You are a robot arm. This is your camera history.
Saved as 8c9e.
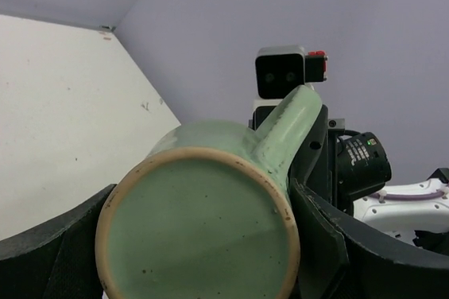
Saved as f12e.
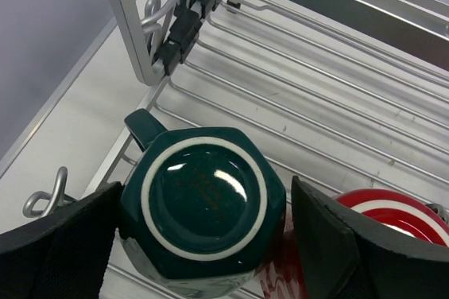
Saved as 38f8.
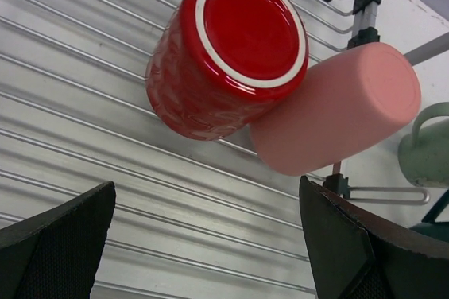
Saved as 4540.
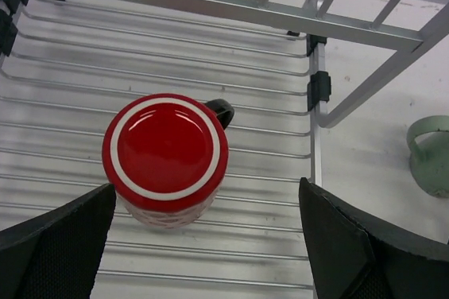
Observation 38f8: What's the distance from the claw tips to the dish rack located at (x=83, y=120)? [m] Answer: The dish rack located at (x=83, y=120) is 0.155 meters away.
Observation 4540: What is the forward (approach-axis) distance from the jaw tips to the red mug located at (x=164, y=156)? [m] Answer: Roughly 0.049 meters ahead of the tips.
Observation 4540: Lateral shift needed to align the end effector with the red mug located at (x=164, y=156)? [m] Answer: Estimate: 0.028 meters left.
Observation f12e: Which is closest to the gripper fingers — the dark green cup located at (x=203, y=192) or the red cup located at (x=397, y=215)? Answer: The dark green cup is the closer one.
